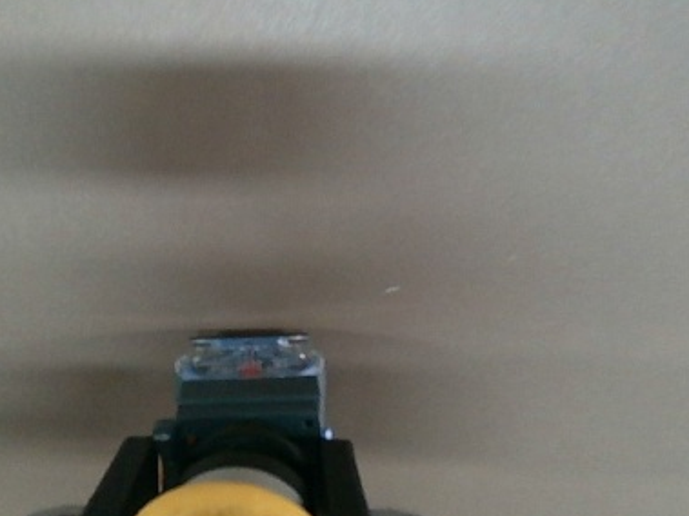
### Which one is farther, camera-wise: the point at (x=35, y=117) or the point at (x=475, y=473)?
point at (x=475, y=473)

### What's the spatial distance between the point at (x=422, y=322) and the point at (x=613, y=364) in inches?
2.3

### Tell me the distance from the viewpoint to the point at (x=128, y=302). Answer in inches.
7.5

